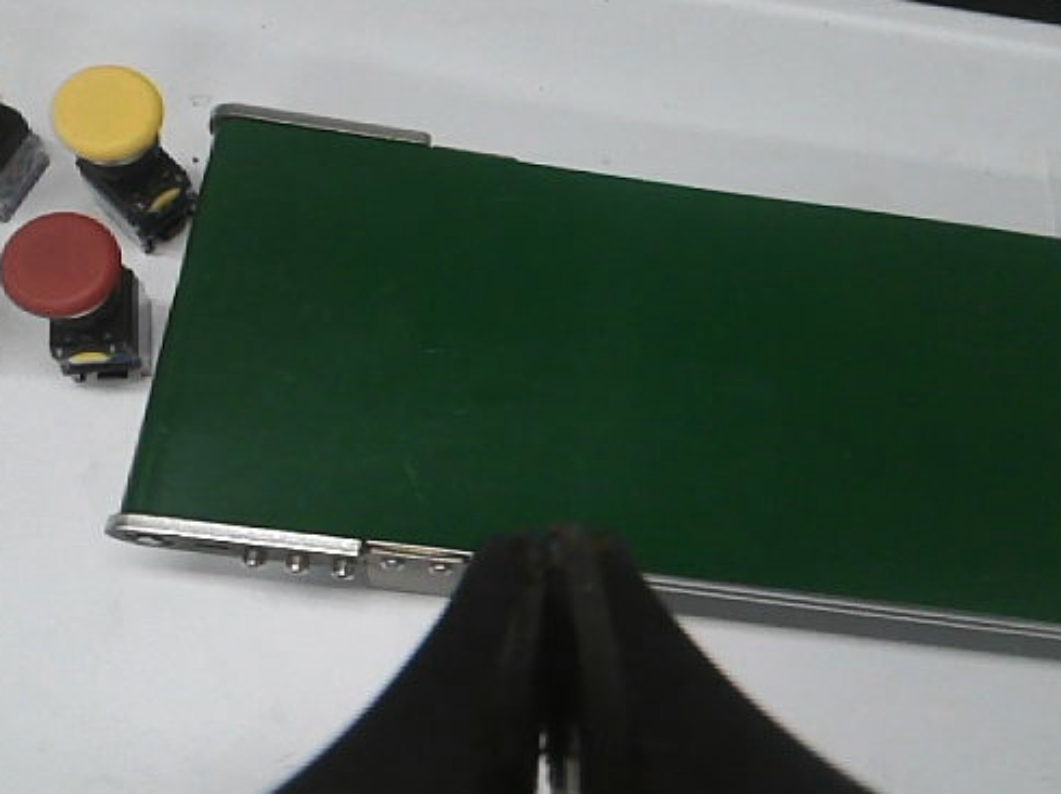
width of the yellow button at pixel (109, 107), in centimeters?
3.6 centimeters
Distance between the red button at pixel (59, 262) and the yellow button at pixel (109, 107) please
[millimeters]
62 millimeters
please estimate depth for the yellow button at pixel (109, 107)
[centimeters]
37.6 centimeters
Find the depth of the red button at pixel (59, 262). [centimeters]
35.3 centimeters
